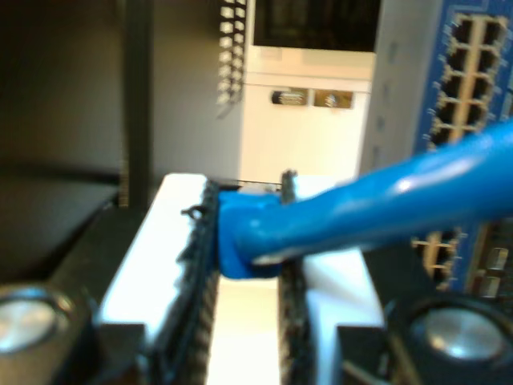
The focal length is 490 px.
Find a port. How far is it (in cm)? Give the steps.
Location: (451, 87)
Edge pixels: (451, 76), (451, 97)
Apparent span = 97 - 76 = 21 px
True span ≈ 1.1 cm
Depth = focal length × true span / apparent span = 490 × 1.1 / 21 = 25.7 cm
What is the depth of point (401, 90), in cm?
32.5
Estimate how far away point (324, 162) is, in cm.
295.5
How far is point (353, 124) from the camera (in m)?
2.930
